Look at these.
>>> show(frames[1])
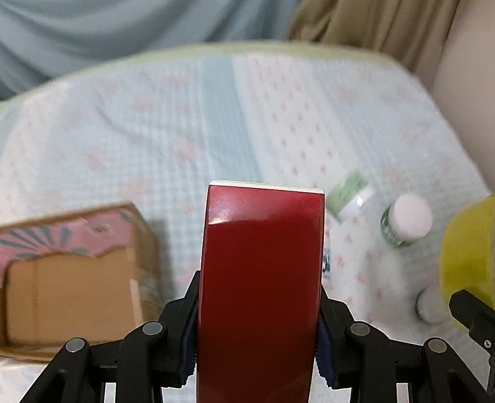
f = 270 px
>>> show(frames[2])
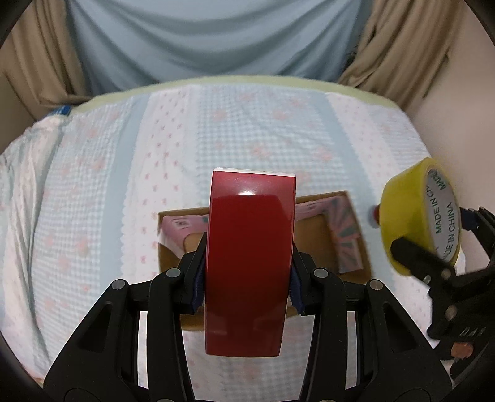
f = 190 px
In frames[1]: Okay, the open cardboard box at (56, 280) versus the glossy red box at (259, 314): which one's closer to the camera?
the glossy red box
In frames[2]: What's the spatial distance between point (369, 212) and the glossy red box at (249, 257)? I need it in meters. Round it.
roughly 0.41 m
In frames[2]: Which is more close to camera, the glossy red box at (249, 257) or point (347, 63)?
the glossy red box at (249, 257)
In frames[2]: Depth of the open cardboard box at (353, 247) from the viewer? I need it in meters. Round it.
roughly 0.28 m
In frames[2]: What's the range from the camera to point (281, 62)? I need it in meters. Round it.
roughly 0.72 m
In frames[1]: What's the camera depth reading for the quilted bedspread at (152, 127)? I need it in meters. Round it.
roughly 0.44 m
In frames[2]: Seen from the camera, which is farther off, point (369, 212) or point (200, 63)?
point (200, 63)
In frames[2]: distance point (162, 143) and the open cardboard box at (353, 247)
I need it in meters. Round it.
roughly 0.46 m
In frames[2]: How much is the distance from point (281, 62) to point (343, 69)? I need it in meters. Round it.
roughly 0.34 m
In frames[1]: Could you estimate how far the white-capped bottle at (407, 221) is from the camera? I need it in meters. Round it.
roughly 0.31 m
